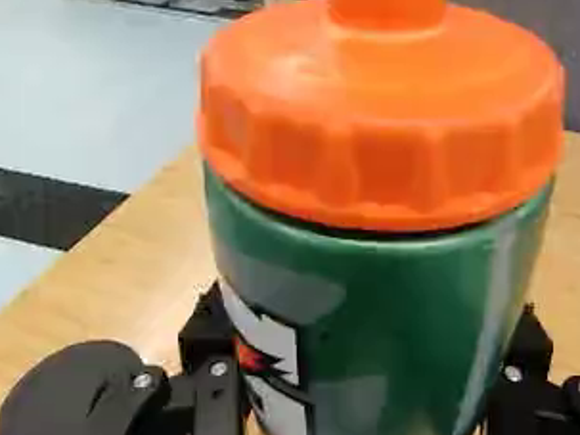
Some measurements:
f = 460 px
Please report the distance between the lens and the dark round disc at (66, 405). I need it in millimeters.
357
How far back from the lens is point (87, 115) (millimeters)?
2018
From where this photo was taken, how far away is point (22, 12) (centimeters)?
296.1
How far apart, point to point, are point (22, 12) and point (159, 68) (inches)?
50.7
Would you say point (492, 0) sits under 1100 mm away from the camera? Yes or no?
yes
